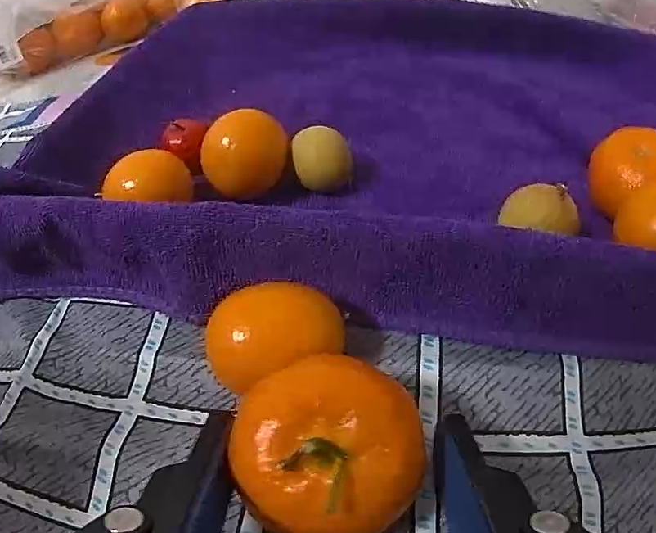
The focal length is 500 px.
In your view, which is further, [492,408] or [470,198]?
[470,198]

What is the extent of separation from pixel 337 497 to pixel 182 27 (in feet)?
0.90

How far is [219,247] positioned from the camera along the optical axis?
0.14m

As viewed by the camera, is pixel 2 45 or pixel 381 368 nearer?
pixel 381 368

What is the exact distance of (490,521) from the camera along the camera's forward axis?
73 millimetres

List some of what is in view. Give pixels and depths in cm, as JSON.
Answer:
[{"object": "yellow-green fruit", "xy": [321, 159], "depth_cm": 18.0}, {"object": "purple towel", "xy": [451, 101], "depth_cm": 23.6}, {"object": "yellow fruit", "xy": [538, 210], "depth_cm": 14.4}, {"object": "small red fruit", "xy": [185, 138], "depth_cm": 19.6}]

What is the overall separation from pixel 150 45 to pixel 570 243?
0.772 feet

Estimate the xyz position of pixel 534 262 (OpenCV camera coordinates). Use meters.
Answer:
(0.053, -0.002, 0.122)

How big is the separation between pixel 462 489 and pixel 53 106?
322 millimetres

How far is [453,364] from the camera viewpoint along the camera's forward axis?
0.14 meters

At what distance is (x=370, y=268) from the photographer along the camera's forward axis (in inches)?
5.26

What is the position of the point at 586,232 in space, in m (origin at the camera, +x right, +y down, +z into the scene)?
(0.093, -0.014, 0.165)

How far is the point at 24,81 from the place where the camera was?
1.100 ft

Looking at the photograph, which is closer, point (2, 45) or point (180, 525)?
point (180, 525)

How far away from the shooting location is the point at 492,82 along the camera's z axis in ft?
0.80

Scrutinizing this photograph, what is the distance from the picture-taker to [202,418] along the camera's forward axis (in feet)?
0.44

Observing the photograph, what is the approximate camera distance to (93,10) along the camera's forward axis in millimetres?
346

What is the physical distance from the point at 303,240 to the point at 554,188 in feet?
0.27
